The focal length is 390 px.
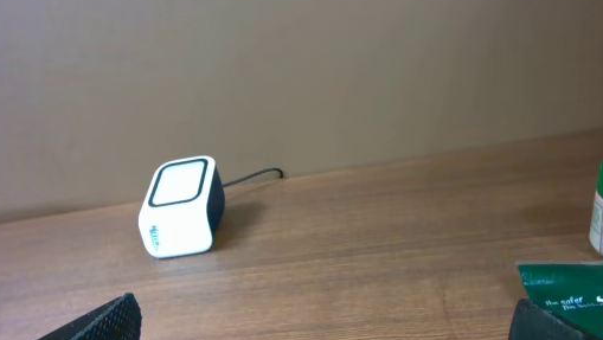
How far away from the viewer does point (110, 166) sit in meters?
0.671

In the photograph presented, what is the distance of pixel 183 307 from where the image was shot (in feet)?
1.329

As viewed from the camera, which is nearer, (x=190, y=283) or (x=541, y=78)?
(x=190, y=283)

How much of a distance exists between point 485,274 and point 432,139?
0.294 metres

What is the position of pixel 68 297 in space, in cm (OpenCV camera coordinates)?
(-27.5, 15.1, 46.6)

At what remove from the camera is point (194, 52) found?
57.7cm

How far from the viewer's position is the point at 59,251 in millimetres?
579

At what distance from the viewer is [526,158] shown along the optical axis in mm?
535

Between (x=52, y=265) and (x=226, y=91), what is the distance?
0.344 meters

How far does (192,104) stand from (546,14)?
53.1 cm

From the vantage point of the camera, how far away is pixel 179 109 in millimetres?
617

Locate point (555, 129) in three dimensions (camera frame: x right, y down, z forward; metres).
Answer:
(0.400, -0.064, 0.578)

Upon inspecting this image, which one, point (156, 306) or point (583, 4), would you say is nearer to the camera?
point (156, 306)

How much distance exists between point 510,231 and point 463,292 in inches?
4.24

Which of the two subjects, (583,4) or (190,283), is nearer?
(190,283)

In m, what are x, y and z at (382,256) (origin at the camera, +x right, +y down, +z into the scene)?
(0.087, 0.093, 0.407)

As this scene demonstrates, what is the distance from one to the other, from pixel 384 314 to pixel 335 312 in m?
0.045

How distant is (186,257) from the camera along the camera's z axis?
49.0 centimetres

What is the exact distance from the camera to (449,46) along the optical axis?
1.774ft

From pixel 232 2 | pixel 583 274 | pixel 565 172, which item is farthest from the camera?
pixel 232 2

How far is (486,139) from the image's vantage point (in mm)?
594

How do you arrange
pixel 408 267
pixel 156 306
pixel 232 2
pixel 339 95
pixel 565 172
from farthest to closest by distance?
pixel 339 95 > pixel 232 2 > pixel 565 172 > pixel 156 306 > pixel 408 267

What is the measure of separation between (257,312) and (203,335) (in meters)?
0.053
